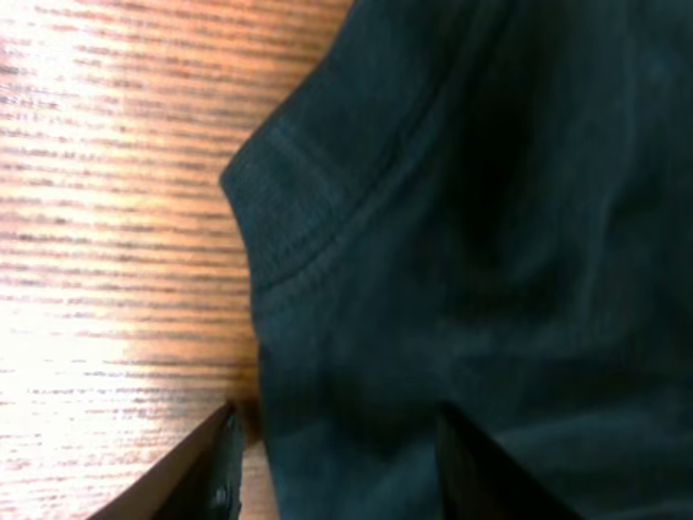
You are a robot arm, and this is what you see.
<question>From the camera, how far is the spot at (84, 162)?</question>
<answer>2.9 inches</answer>
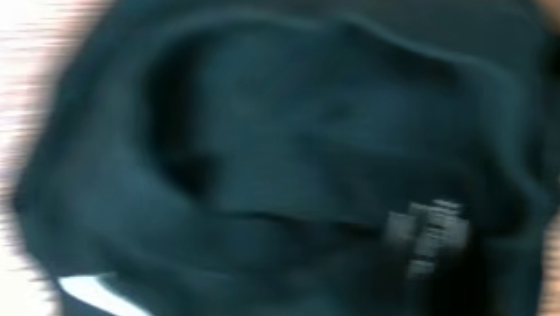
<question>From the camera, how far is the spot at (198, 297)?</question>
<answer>6.5 inches</answer>
